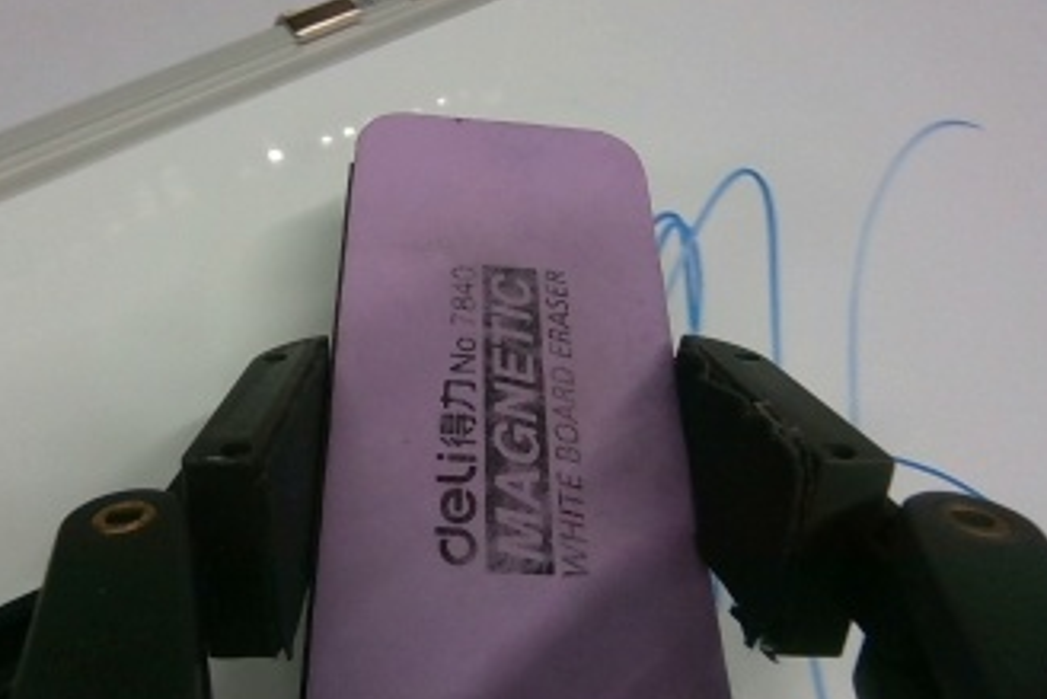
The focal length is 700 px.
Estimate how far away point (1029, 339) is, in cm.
14.4
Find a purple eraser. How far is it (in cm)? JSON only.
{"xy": [515, 627], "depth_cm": 7.6}
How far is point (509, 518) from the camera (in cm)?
8.1
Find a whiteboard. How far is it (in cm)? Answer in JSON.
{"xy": [1, 365], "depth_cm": 12.9}
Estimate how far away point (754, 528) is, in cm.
7.4
